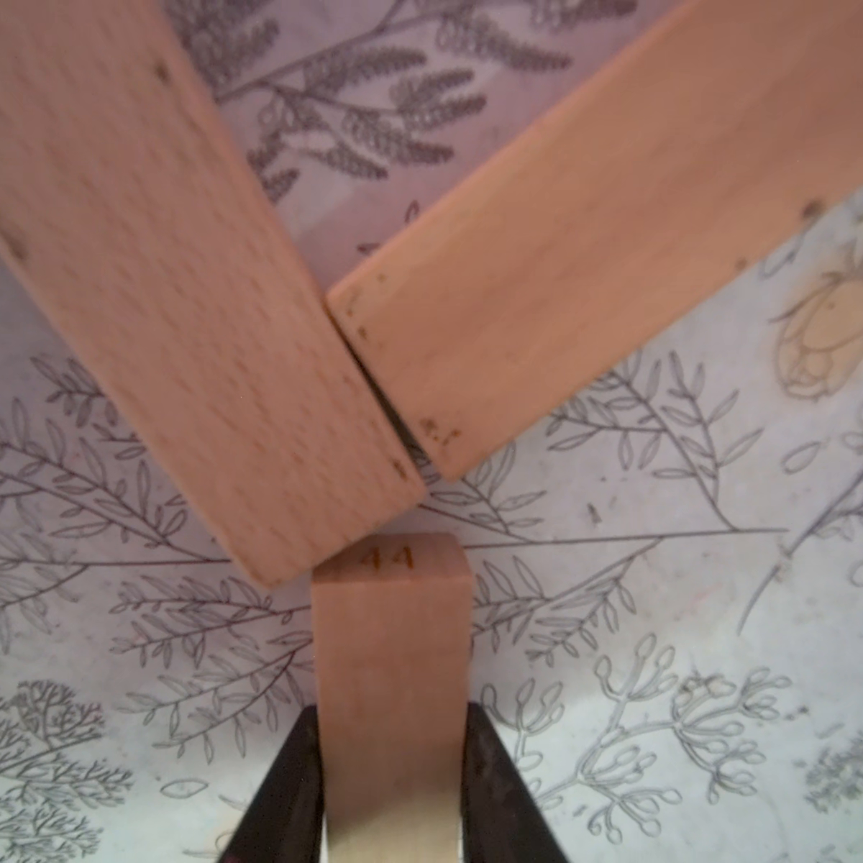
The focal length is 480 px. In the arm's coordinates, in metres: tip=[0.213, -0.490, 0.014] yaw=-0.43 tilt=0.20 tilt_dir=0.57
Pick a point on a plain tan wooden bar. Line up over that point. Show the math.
Plain tan wooden bar: pixel (761, 103)
Where the gripper would land: (396, 720)
Offset right in the picture ≈ 0.043 m
Offset up in the picture ≈ 0.096 m
Picture right, in the arm's axes = (cos(yaw), sin(yaw)) = (cos(-0.43), sin(-0.43)) = (0.909, -0.417)
Picture up, in the arm's axes = (-sin(yaw), cos(yaw)) = (0.417, 0.909)
Move = offset right · picture right + offset up · picture up = 0.043 · (0.909, -0.417) + 0.096 · (0.417, 0.909) = (0.079, 0.069) m
Goal = tip + move = (0.213, -0.490) + (0.079, 0.069) = (0.292, -0.421) m
Length of the move = √(0.079² + 0.069²) = 0.105 m
Lined up to begin with (within 0.02 m)? 0.105 ≥ 0.02, so no
